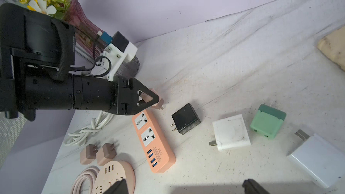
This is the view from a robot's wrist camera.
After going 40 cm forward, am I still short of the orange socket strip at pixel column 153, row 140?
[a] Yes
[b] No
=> b
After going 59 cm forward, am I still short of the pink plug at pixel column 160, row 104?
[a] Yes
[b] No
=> b
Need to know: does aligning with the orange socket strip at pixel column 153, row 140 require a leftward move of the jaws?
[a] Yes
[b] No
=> a
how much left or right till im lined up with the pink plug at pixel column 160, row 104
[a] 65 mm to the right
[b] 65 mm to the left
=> b
